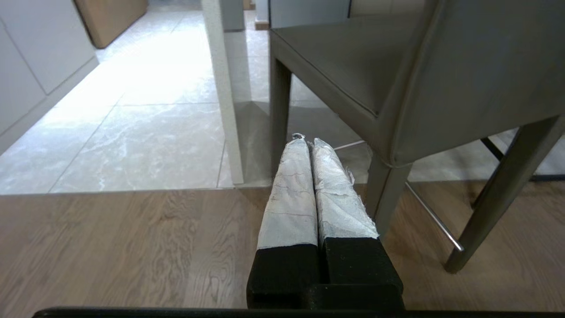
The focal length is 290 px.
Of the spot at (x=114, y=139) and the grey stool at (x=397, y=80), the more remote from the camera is the spot at (x=114, y=139).
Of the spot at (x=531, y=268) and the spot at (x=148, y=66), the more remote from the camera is the spot at (x=148, y=66).
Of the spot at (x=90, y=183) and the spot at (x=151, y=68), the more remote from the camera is the spot at (x=151, y=68).
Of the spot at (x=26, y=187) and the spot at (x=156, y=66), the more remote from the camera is the spot at (x=156, y=66).
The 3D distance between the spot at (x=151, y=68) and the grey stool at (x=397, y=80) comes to 186 cm.
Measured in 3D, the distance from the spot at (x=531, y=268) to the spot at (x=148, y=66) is 208 cm.
